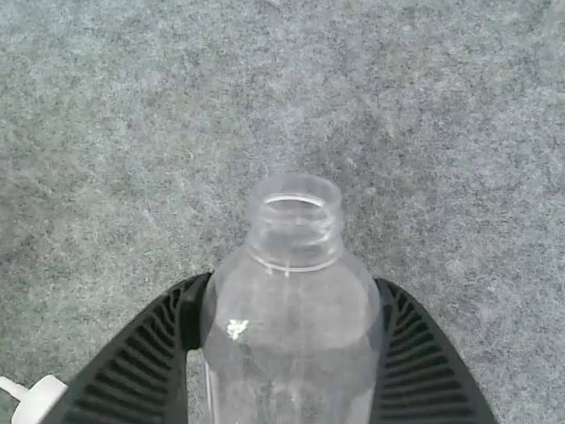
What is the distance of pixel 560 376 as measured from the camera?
0.713ft

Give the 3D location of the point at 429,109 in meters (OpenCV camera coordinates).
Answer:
(0.078, -0.055, 0.252)

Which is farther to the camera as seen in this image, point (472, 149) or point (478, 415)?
point (472, 149)

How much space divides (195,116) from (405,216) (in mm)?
121

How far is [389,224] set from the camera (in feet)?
0.78

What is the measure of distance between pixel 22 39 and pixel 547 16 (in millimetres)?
293

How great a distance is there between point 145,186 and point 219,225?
0.04 metres

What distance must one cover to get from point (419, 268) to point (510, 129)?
0.09m

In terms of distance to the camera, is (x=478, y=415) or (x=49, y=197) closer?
(x=478, y=415)

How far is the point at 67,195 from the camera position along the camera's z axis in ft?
0.79

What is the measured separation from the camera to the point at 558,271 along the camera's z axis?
23.0cm

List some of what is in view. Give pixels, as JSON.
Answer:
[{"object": "open-necked bottle", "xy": [293, 314]}]

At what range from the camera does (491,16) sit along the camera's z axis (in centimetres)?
26.7

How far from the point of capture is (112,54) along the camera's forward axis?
10.30 inches

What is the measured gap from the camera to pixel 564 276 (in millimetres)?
230

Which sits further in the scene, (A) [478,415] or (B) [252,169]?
(B) [252,169]

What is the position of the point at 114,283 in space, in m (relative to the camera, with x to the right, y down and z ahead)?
(-0.081, 0.034, 0.230)

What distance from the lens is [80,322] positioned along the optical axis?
22.6 centimetres
